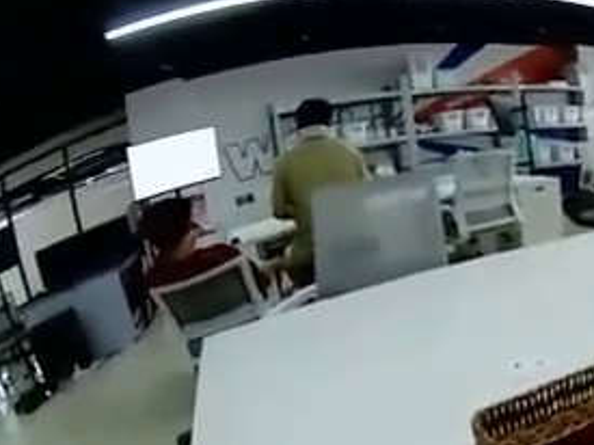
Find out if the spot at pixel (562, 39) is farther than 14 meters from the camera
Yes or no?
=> no
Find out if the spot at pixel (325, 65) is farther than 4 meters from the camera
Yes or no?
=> yes
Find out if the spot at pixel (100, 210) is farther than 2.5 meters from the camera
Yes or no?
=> yes
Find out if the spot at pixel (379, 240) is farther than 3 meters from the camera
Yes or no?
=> no
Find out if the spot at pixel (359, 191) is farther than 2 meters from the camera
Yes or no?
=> no
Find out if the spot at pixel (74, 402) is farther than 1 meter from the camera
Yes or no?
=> yes
